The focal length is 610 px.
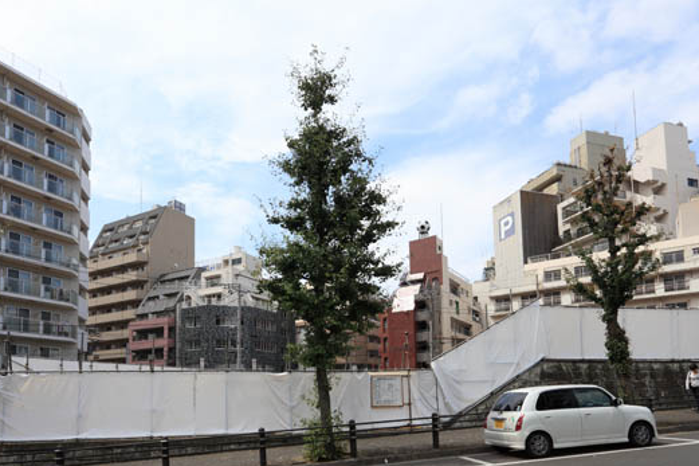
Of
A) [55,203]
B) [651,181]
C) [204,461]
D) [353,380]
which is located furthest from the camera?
[651,181]

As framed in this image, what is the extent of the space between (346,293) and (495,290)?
58.3 meters

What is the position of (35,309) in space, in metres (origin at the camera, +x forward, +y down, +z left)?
(44.10, 5.54, 22.72)

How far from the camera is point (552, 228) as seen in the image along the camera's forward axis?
76681 millimetres

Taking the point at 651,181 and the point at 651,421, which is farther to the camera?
the point at 651,181

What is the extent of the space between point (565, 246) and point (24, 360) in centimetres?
6051

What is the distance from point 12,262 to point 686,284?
5540cm

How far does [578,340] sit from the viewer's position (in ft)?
74.5

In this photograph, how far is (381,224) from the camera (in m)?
15.6

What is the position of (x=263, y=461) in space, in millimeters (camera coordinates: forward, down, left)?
(13637, 5083, 1913)

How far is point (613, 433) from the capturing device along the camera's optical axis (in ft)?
44.4

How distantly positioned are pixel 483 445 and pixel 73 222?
4245 centimetres

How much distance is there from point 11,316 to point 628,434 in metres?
40.8

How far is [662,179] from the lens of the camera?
65749 millimetres

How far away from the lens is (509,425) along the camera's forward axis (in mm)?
13279

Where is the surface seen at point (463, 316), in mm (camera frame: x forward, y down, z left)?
(78116, 10567, -14473)

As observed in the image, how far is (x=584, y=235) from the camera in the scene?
222 ft

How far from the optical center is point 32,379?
16.4 metres

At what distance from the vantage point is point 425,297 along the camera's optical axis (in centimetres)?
7123

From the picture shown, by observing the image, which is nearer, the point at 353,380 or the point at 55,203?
the point at 353,380

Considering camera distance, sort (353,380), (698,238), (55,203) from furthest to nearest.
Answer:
(698,238), (55,203), (353,380)

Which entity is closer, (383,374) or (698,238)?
(383,374)

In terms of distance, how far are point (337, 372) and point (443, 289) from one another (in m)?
59.6
